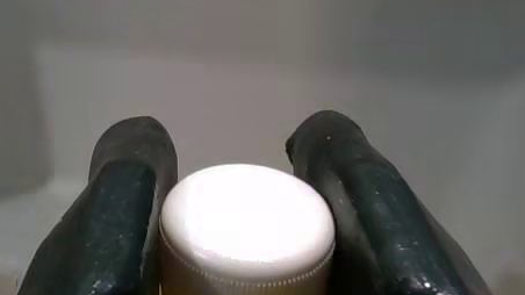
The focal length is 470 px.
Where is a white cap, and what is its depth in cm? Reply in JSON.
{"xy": [247, 232], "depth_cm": 6.7}
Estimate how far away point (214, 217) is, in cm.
6.9
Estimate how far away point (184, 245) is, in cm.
6.6
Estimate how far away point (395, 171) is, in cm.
7.3
